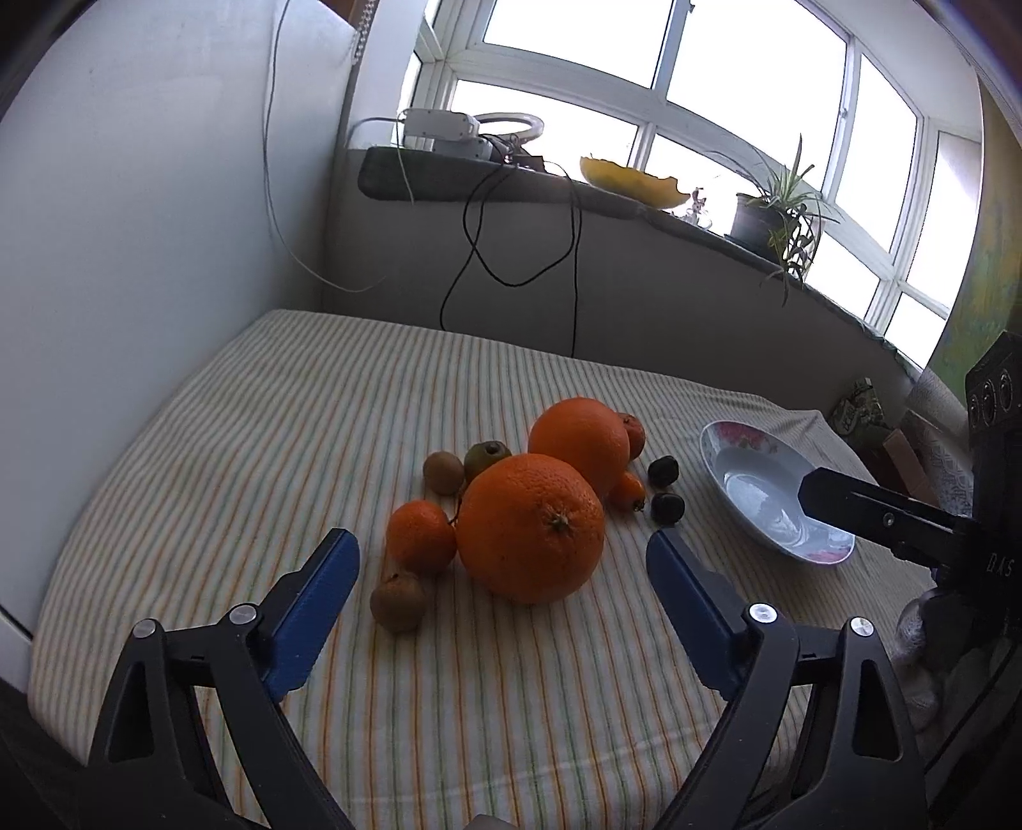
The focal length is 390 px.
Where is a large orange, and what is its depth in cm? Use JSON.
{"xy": [530, 517], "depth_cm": 16.2}
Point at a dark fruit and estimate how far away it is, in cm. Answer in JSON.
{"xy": [669, 505], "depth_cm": 25.0}
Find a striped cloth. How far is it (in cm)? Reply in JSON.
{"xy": [573, 713], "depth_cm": 13.9}
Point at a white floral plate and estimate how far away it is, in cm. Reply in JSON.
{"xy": [754, 468], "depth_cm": 32.2}
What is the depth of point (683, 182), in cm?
110.3
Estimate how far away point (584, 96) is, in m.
0.93
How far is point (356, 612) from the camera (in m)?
0.16
